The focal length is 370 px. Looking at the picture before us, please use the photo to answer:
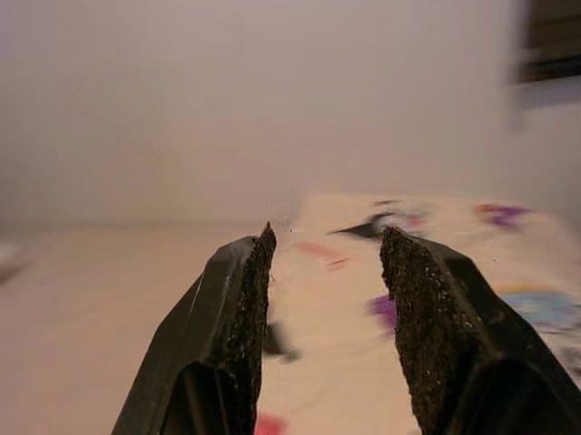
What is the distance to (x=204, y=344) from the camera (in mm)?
60

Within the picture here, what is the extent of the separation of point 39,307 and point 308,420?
753 mm

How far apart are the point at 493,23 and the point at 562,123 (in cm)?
28.6

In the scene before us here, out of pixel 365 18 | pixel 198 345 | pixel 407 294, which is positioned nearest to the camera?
pixel 198 345

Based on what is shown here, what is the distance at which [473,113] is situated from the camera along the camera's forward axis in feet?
2.907

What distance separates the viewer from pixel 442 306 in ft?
0.227

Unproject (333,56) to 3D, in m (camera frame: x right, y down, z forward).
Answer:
(0.106, -0.385, 0.893)

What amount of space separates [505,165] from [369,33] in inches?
18.34

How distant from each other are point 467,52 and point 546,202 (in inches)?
16.96

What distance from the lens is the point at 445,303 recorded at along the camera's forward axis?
0.224 ft

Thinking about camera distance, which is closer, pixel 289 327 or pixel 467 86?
pixel 289 327

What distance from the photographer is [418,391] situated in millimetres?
78

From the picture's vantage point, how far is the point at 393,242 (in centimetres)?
10.2

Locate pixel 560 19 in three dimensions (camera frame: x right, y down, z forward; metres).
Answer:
(0.591, -0.428, 0.804)

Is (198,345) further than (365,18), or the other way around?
(365,18)

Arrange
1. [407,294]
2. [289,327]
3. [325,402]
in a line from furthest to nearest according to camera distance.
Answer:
[289,327] > [325,402] > [407,294]

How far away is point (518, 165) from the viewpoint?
909mm

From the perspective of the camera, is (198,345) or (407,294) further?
(407,294)

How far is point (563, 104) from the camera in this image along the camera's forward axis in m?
0.848

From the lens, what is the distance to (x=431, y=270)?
0.076 m

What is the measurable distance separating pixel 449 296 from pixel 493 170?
99.1 centimetres

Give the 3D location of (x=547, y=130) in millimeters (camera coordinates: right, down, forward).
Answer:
(612, -202, 869)
